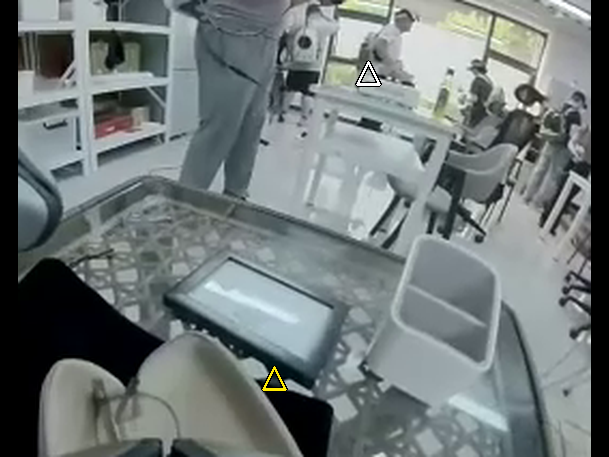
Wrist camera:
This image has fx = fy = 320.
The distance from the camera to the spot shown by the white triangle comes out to 146cm.
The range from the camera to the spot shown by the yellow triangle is 26cm.
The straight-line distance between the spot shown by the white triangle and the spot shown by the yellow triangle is 148cm.
